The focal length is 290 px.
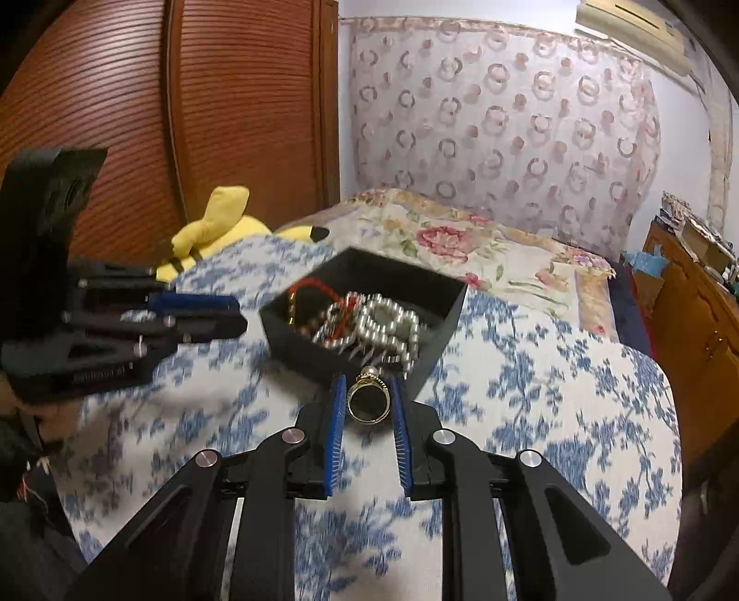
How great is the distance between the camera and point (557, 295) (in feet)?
2.637

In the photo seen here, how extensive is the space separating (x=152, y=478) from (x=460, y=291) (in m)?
0.308

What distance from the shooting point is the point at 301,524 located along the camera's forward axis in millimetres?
139

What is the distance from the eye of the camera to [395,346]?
8.22 inches

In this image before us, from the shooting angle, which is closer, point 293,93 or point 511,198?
point 293,93

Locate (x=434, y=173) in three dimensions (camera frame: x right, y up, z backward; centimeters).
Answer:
(49.0, 102.0, -188.8)

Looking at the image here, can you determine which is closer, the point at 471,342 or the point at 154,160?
the point at 471,342

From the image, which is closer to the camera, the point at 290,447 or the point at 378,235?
the point at 290,447

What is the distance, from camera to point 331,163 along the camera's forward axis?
4.607 feet

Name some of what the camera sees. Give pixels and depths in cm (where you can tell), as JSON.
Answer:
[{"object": "yellow plush toy", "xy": [217, 227], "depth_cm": 60.8}, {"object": "floral bedspread", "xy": [461, 249], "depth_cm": 103.1}, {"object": "wooden wardrobe", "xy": [184, 116], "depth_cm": 57.5}, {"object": "gold pearl ring", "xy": [366, 399]}, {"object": "black open box", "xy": [439, 342]}, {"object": "blue-flowered cushion", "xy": [554, 393], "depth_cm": 20.9}]

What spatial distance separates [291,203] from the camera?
1.182 metres

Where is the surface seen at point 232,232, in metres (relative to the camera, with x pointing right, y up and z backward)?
(-0.345, 0.203, -0.649)

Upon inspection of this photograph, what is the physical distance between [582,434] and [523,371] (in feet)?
0.277

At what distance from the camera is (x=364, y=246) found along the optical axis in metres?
1.002

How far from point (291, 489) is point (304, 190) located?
1.341m

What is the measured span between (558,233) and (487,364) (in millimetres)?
1974

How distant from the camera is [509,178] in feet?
5.356

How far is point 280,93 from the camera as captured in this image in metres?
0.851
